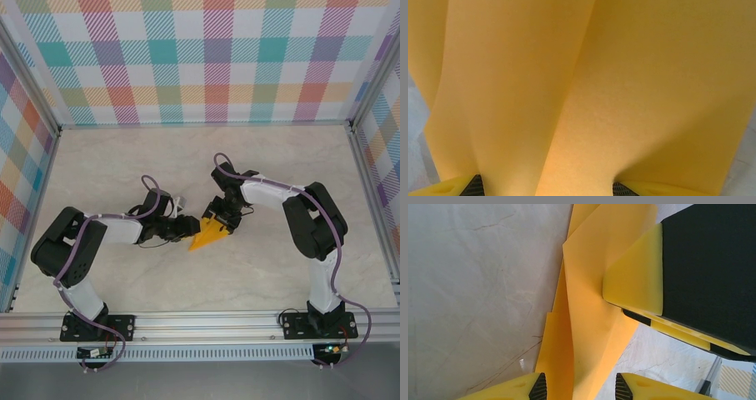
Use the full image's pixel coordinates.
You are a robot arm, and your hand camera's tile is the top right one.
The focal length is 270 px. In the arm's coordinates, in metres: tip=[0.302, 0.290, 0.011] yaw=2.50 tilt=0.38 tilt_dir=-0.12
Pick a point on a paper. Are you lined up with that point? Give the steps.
Paper: pixel (558, 45)
Where the gripper would land: (556, 177)
Gap right in the picture ≈ 0.001 m
Gap up in the picture ≈ 0.054 m
Picture right, in the arm's axes = (cos(yaw), sin(yaw)) = (cos(2.50), sin(2.50)) = (-0.801, 0.598)
Picture up, in the arm's axes = (-sin(yaw), cos(yaw)) = (-0.598, -0.801)
Move = gap right * picture right + gap up * picture up = 0.001 * (-0.801, 0.598) + 0.054 * (-0.598, -0.801) = (-0.033, -0.043) m
Goal = tip + move = (0.302, 0.290) + (-0.033, -0.043) = (0.269, 0.247) m
Distance to move = sqrt((-0.033)^2 + (-0.043)^2) = 0.054 m
Lined up (within 0.02 m)? 0.054 >= 0.02, so no
